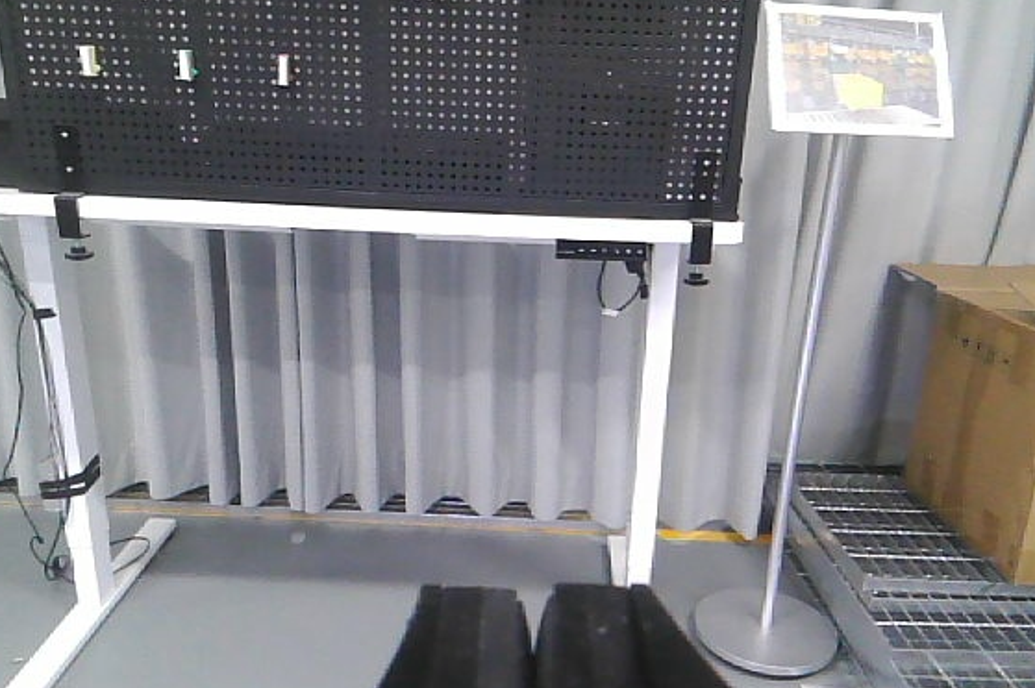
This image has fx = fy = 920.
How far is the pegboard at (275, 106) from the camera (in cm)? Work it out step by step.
Actual size ≈ 99.3 cm
Endpoints: (12, 106), (745, 106)
Apparent size = 745 − 12 = 733 px
Distance from the camera = focal length × actual size / apparent size = 920 × 99.3 / 733 = 124.6 cm
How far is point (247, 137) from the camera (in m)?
1.267
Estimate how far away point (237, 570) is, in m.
2.011
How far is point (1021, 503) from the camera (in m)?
1.623
